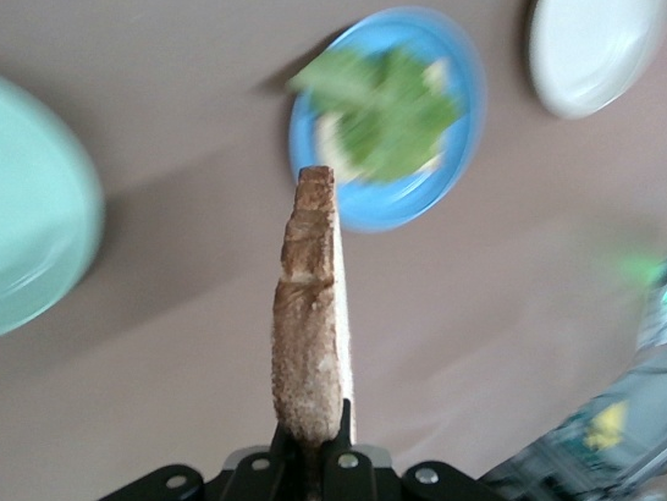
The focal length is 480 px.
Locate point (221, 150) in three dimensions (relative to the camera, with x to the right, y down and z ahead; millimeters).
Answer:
(-95, -85, 405)

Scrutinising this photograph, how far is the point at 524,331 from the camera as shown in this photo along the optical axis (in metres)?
0.728

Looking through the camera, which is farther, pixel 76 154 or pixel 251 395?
pixel 251 395

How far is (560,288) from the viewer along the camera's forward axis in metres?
0.724

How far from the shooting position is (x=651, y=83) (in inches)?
24.40

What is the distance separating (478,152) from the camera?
1.747 ft

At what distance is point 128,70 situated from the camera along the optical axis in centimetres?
34.9

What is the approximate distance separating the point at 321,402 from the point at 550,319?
718 millimetres

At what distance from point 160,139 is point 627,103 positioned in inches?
23.23

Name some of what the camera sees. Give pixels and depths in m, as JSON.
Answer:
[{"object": "slice", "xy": [309, 303], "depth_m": 0.132}, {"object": "blue plate", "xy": [392, 204], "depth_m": 0.491}]

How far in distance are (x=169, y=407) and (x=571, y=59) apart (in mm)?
586

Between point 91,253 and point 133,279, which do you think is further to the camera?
point 133,279

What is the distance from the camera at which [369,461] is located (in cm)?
11.9

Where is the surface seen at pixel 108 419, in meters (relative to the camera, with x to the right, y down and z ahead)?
(-0.219, 0.164, 0.464)

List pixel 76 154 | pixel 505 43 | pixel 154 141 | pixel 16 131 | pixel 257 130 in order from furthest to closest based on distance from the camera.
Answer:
1. pixel 505 43
2. pixel 257 130
3. pixel 154 141
4. pixel 76 154
5. pixel 16 131

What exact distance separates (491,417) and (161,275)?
61.3 centimetres

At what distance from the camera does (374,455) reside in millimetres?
135

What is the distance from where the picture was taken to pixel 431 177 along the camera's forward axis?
1.647 feet
